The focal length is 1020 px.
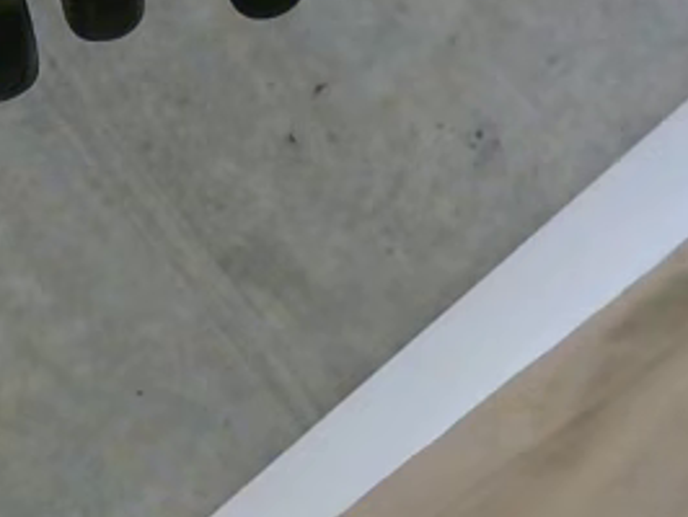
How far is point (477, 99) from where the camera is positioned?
71.8cm

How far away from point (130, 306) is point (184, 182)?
8.5cm

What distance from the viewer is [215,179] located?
645 mm

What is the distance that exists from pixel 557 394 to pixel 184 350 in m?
0.289

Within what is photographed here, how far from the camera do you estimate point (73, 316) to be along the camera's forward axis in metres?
0.603

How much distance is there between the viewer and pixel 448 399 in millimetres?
510

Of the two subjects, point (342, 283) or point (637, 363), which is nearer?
point (637, 363)

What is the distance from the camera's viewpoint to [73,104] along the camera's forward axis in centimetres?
61.9

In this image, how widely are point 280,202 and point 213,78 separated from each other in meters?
0.088

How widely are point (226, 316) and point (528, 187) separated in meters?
0.236

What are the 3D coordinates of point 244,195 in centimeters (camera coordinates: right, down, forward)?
(-6.4, -3.9, 65.1)

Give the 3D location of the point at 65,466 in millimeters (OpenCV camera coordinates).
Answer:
(-167, 125, 591)

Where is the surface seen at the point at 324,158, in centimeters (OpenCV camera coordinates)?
(-1.3, -6.3, 67.3)

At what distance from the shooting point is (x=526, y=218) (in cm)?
72.2

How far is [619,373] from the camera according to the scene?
0.393m

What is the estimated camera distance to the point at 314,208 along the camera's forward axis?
667mm

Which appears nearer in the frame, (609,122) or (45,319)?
(45,319)

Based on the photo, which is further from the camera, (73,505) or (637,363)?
(73,505)

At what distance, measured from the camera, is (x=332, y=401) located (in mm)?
656

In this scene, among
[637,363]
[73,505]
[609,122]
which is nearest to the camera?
[637,363]

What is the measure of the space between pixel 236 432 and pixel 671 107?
40.4 centimetres

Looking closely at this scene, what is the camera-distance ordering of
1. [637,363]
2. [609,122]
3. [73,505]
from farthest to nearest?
1. [609,122]
2. [73,505]
3. [637,363]

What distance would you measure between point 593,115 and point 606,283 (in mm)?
274
